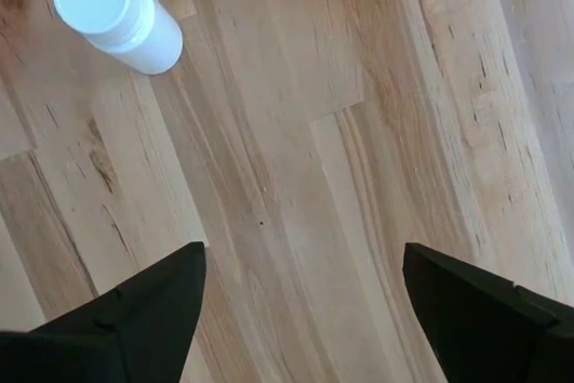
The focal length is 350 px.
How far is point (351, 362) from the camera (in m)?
0.240
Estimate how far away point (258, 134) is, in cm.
22.7
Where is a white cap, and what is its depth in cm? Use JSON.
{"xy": [105, 20], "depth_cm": 15.5}
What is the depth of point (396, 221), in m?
0.228
